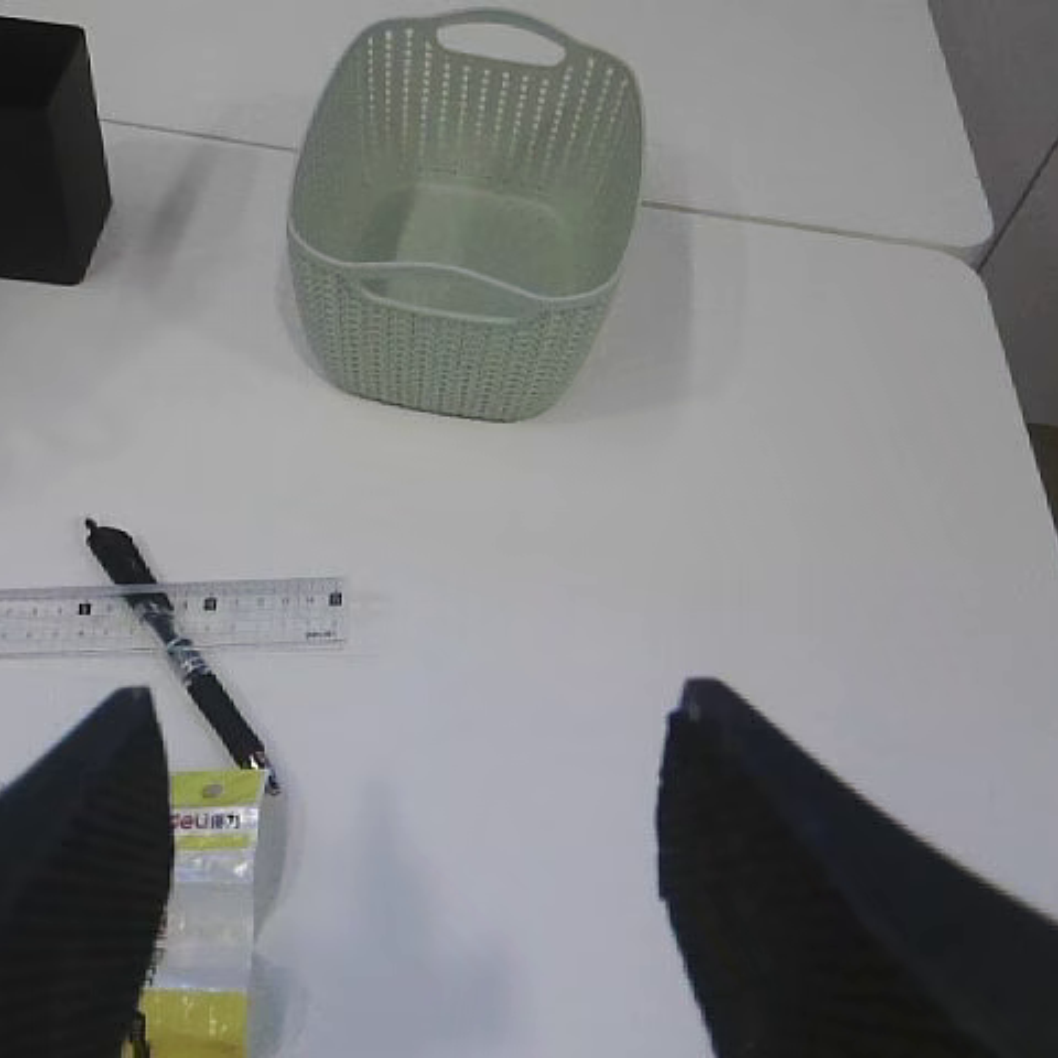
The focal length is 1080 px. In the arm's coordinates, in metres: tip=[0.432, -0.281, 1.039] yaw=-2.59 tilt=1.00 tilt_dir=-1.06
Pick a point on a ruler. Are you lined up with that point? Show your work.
Ruler: at (9, 622)
Going straight down, the gripper lands at: (340, 1026)
Offset right in the picture ≈ -0.135 m
Offset up in the picture ≈ 0.147 m
Picture right, in the arm's axes = (cos(yaw), sin(yaw)) = (cos(-2.59), sin(-2.59)) = (-0.852, -0.524)
Picture up, in the arm's axes = (-sin(yaw), cos(yaw)) = (0.524, -0.852)
Move = offset right * picture right + offset up * picture up = -0.135 * (-0.852, -0.524) + 0.147 * (0.524, -0.852) = (0.192, -0.055) m
New position = tip + move = (0.432, -0.281) + (0.192, -0.055) = (0.624, -0.336) m
Length of the move = sqrt(0.192^2 + (-0.055)^2) = 0.200 m
Lined up (within 0.02 m)? 0.200 >= 0.02, so no
